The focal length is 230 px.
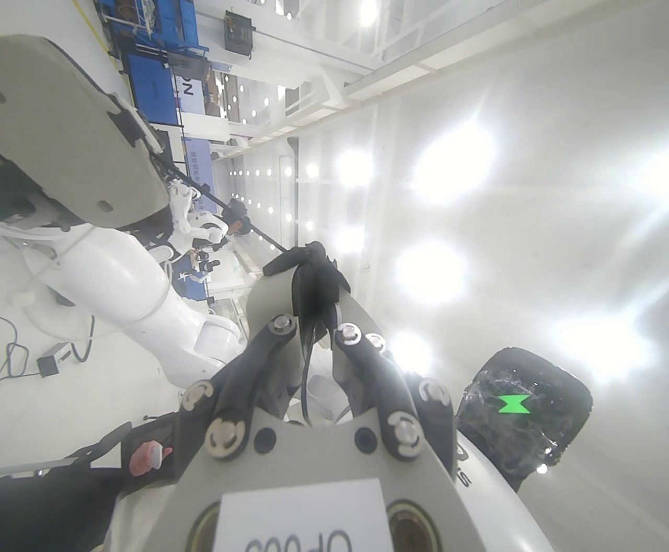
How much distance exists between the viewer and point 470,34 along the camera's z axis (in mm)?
3718

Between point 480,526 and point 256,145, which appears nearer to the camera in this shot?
point 480,526

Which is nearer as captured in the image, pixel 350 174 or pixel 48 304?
pixel 48 304

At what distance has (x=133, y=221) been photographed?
10.5 centimetres

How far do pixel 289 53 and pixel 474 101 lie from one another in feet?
13.001

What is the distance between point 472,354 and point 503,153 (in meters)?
3.371

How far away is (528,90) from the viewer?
3.524 meters

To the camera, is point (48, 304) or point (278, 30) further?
point (278, 30)

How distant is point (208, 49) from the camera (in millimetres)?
4515

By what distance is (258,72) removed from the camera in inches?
201.68

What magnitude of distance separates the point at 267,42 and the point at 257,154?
2804 mm

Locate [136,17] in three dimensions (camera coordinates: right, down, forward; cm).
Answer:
(-306.2, -423.0, 384.3)

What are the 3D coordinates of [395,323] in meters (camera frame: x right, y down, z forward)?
(1.572, 1.049, 4.969)

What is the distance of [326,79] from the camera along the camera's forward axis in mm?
5398

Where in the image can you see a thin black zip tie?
[263,234]

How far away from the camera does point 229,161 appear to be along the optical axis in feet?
23.405

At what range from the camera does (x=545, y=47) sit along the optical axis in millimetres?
3393

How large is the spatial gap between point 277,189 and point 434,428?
7.423 meters
